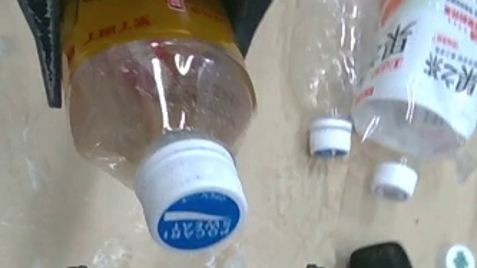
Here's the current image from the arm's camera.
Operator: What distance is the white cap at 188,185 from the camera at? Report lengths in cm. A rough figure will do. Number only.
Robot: 15
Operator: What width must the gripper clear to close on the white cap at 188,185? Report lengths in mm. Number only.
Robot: 29
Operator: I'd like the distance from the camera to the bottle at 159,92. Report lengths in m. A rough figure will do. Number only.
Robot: 0.17
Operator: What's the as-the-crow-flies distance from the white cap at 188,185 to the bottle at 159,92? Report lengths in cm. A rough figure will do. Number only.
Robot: 4
